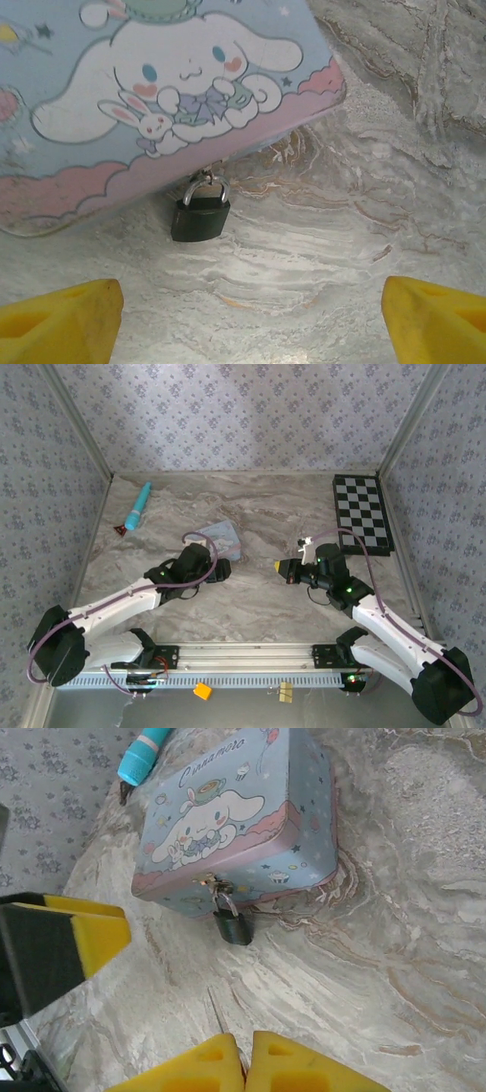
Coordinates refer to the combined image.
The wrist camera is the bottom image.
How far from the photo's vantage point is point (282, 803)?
0.246 metres

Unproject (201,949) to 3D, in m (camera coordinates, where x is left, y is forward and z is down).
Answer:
(0.040, 0.366, 0.039)

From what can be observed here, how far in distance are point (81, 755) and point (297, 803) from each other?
24.24 inches

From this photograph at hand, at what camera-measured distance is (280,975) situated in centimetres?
29.3

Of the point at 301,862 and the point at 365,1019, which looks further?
the point at 301,862

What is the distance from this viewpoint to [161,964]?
0.401m

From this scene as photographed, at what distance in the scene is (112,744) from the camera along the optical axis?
74.7 cm

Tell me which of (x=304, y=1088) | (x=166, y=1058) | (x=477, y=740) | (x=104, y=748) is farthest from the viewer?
(x=104, y=748)

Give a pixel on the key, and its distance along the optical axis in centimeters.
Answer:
[218, 1014], 32.1 centimeters

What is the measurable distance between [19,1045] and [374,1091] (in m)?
0.648

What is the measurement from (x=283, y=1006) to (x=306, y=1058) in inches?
8.27

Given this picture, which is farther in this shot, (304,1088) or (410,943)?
(410,943)

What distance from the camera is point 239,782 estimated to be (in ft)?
0.948

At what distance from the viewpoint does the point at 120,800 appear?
2.139 feet

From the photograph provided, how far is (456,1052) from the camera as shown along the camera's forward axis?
19.8cm

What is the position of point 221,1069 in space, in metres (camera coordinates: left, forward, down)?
(0.004, 0.072, 0.031)

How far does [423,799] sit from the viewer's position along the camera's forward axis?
26.4 cm

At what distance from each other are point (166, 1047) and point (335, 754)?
312mm
